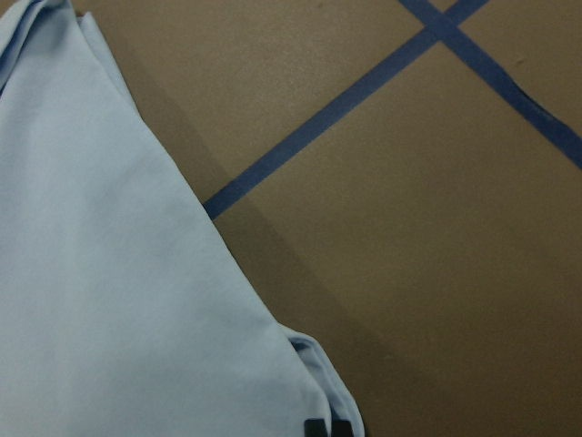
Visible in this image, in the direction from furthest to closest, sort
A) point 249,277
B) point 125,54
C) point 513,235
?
point 125,54 → point 249,277 → point 513,235

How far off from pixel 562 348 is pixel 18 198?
268mm

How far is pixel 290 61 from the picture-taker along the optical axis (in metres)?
0.213

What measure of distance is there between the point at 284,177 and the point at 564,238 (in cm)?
12.0

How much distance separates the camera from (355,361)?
0.174 metres

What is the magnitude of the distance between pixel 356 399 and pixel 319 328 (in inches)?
1.23

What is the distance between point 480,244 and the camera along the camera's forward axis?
0.173m

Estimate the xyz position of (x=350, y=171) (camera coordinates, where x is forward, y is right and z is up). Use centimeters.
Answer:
(19.3, 2.7, 2.1)

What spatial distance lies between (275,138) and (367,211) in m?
0.058

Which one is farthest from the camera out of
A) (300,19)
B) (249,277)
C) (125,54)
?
(125,54)

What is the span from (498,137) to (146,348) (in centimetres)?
18.0

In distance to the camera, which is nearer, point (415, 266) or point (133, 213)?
point (415, 266)

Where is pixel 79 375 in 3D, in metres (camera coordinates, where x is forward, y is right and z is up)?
(0.193, -0.098, -0.073)

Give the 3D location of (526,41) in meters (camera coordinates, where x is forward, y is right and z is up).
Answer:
(0.189, 0.105, 0.079)

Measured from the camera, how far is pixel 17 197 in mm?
229

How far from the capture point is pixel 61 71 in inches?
9.22

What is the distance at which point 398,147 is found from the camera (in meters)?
0.191

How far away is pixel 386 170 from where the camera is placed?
0.621 feet

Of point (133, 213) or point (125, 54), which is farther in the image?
point (125, 54)

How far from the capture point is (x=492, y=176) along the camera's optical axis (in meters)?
0.179

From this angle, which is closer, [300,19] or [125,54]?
[300,19]

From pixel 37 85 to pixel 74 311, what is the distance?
12.9 centimetres

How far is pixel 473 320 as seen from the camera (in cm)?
16.8
